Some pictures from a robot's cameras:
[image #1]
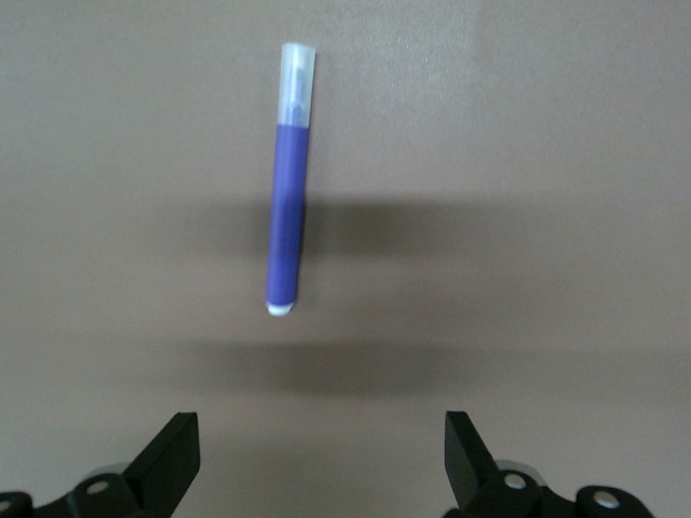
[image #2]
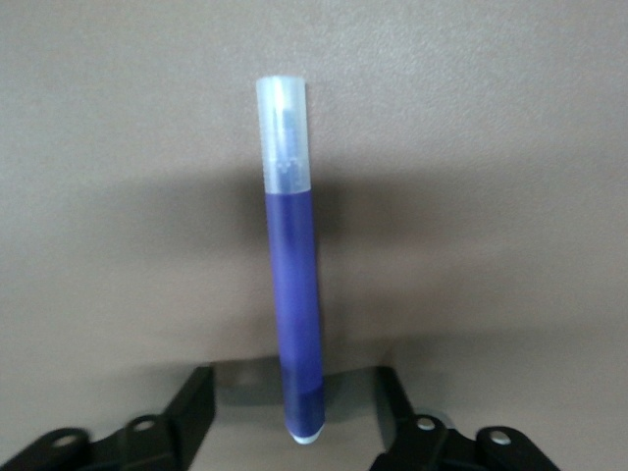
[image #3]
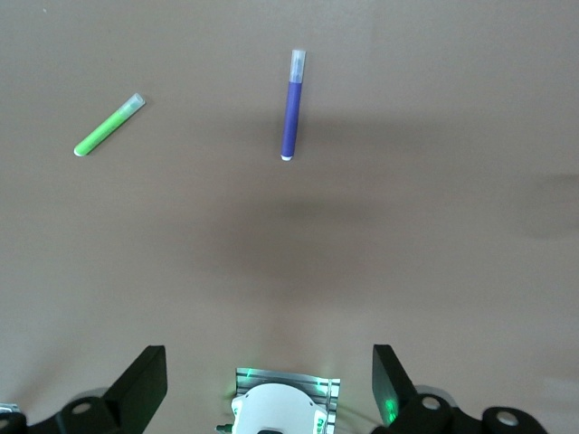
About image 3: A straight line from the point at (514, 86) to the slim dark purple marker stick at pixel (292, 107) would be 25.4 cm long.
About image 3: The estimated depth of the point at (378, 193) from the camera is 47.0 cm.
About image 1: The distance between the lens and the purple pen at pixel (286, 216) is 20.8 cm.
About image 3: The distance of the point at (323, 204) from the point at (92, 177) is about 34.0 cm.
